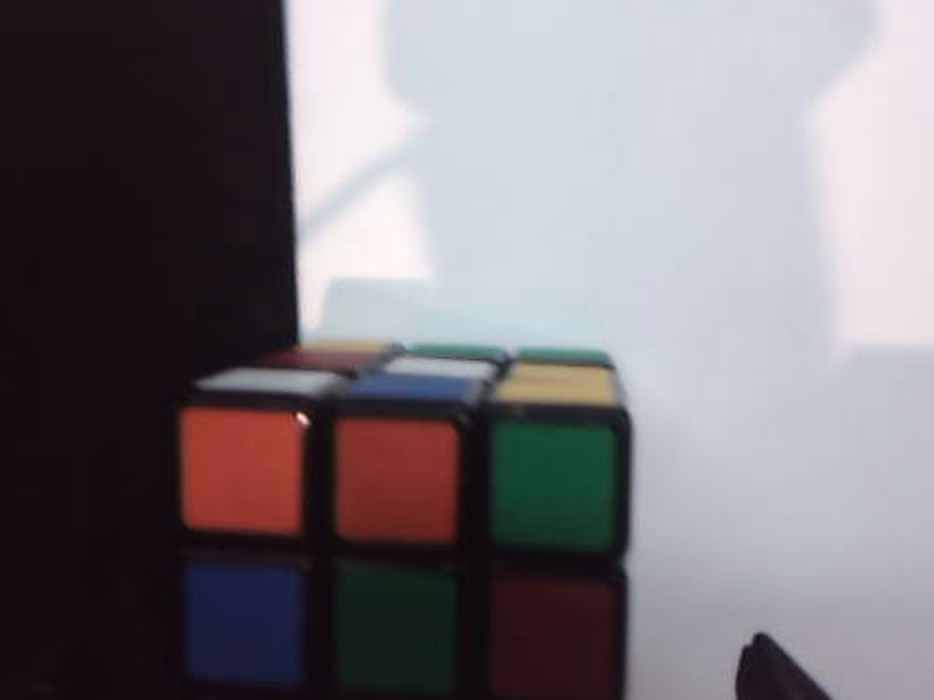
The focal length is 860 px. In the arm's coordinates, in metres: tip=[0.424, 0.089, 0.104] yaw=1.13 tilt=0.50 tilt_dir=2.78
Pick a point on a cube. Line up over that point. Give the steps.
Cube: at (557, 627)
Going straight down, the gripper lands at: (438, 631)
Error right in the image ≈ 0.015 m
Error up in the image ≈ 0.001 m
Image right, in the arm's axes = (cos(yaw), sin(yaw)) = (cos(1.13), sin(1.13)) = (0.427, 0.904)
Image up, in the arm's axes = (-sin(yaw), cos(yaw)) = (-0.904, 0.427)
Move = error right * image right + error up * image up = 0.015 * (0.427, 0.904) + 0.001 * (-0.904, 0.427) = (0.006, 0.014) m
Target = tip + move = (0.424, 0.089) + (0.006, 0.014) = (0.430, 0.103) m
Distance to move = sqrt(0.006^2 + 0.014^2) = 0.015 m
Already lined up (within 0.02 m)? 0.015 < 0.02, so yes
